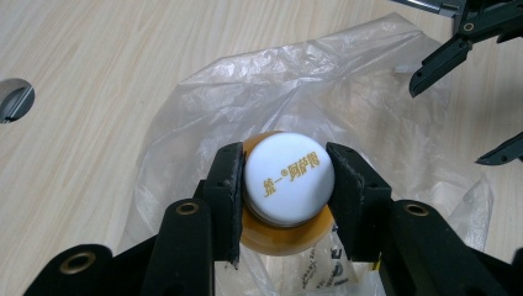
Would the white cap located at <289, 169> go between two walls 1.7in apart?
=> Yes.
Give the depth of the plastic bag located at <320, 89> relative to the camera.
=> Somewhere near 27.4cm.
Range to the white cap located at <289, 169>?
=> Approximately 9.0cm.
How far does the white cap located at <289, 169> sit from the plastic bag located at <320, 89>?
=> About 20.3cm apart.
